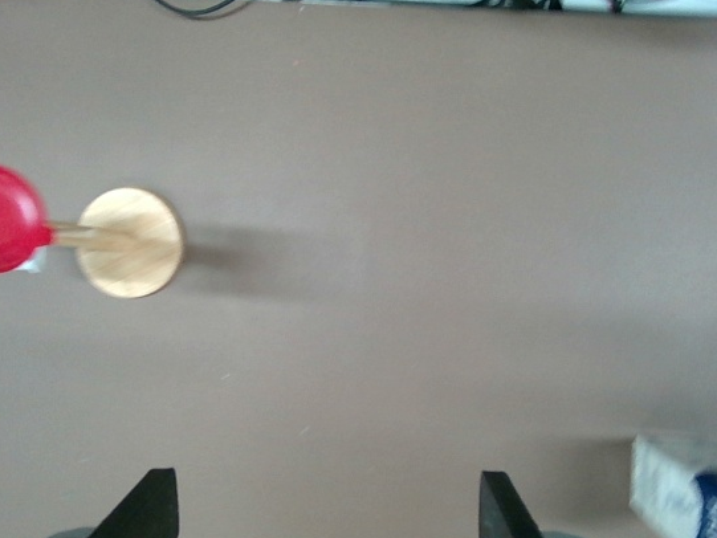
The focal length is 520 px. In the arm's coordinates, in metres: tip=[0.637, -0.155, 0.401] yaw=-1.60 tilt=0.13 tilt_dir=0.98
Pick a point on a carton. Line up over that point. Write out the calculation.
Carton: pixel (715, 514)
Going straight down, the gripper lands at: (392, 357)
Offset right in the picture ≈ 0.261 m
Offset up in the picture ≈ -0.111 m
Picture right, in the arm's axes = (cos(yaw), sin(yaw)) = (cos(-1.60), sin(-1.60)) = (-0.029, -1.000)
Picture up, in the arm's axes = (-sin(yaw), cos(yaw)) = (1.000, -0.029)
Move = offset right × picture right + offset up × picture up = 0.261 × (-0.029, -1.000) + (-0.111) × (1.000, -0.029) = (-0.119, -0.258) m
Goal = tip + move = (0.637, -0.155) + (-0.119, -0.258) = (0.518, -0.413) m
Distance to move = √((-0.119)² + (-0.258)²) = 0.284 m
Lined up before the move (within 0.02 m)? 0.284 ≥ 0.02, so no
